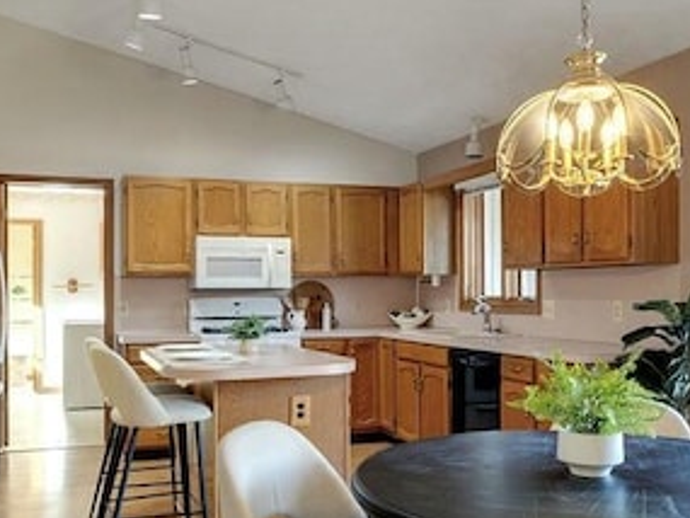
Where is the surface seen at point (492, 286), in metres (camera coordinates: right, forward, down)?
(1.16, 6.21, 0.23)

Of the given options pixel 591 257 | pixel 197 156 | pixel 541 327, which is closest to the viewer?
pixel 591 257

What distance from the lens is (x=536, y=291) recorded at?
5572 mm

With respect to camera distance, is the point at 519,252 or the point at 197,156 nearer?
the point at 519,252

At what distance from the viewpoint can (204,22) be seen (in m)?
5.29

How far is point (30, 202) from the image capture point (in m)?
9.42

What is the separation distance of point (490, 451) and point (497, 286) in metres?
4.10

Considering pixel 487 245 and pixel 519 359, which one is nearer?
pixel 519 359

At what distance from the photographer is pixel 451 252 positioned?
21.8 ft

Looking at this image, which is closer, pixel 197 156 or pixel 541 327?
pixel 541 327

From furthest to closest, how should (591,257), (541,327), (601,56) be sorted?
(541,327)
(591,257)
(601,56)

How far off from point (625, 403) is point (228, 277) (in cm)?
464

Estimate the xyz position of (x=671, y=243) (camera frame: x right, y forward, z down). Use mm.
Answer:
(1682, 4104, -73)

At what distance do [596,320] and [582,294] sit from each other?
0.74 feet

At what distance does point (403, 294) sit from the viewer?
7164 millimetres

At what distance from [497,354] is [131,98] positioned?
11.5ft

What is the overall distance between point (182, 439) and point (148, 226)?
2741 millimetres

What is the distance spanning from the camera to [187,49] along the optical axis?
19.2 feet

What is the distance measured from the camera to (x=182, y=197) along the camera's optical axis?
246 inches

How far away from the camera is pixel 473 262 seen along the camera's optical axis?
21.2ft

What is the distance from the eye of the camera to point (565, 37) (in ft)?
14.0

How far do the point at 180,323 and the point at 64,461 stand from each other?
4.62 ft

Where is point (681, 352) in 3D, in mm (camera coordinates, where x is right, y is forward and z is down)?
(1535, 3602, 430)
